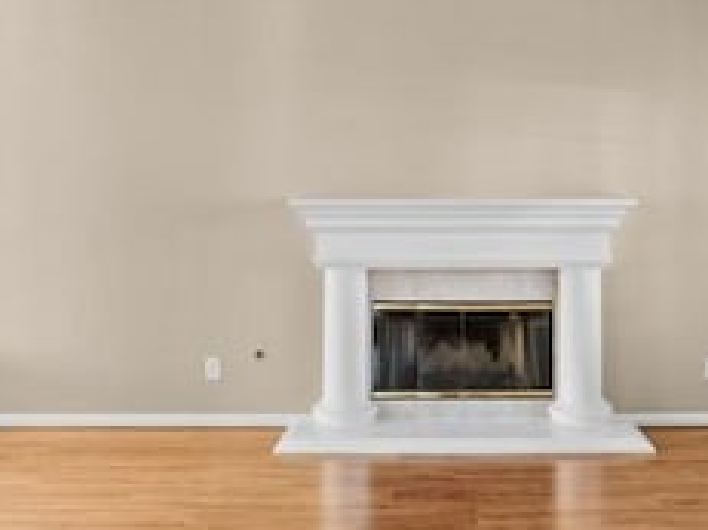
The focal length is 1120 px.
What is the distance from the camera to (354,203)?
19.6 feet

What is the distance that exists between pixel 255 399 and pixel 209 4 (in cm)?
225

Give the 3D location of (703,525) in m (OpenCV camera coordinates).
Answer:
(1.41, 1.04, 4.50)

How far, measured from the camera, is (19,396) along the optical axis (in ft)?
21.6

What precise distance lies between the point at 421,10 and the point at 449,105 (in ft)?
1.85

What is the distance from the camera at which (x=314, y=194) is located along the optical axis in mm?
6380

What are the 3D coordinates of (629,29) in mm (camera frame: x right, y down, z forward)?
(1578, -1348, 6184)

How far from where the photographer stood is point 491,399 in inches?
246

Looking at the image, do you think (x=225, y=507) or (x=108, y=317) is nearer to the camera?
(x=225, y=507)

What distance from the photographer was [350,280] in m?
6.11

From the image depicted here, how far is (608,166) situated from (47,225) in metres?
3.19

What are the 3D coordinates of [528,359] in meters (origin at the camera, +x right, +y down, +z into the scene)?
(0.99, 0.52, 6.26)

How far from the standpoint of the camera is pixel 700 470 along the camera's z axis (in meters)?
5.35

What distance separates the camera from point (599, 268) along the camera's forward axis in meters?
6.03

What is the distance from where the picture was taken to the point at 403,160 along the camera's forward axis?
20.8 feet

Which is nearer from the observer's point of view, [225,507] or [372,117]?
[225,507]

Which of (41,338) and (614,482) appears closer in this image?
(614,482)

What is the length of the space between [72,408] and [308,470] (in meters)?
1.72

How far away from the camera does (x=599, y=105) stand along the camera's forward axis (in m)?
6.23

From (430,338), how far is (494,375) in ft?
1.35

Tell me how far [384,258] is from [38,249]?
1991 millimetres
